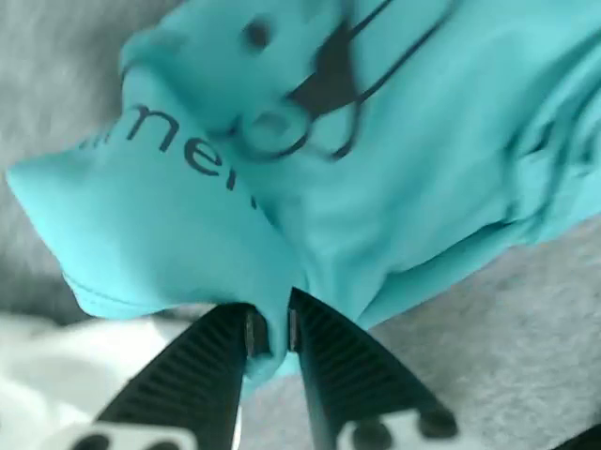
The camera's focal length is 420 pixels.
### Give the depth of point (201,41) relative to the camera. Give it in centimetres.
Point (201,41) sits about 12.9 centimetres away.

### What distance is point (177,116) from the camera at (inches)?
Estimated at 4.6 inches.

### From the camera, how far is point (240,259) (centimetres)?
About 11.8 centimetres.

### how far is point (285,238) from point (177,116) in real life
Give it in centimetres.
My estimate is 5.8 centimetres.

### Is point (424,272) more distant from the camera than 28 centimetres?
No.

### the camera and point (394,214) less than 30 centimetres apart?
Yes.

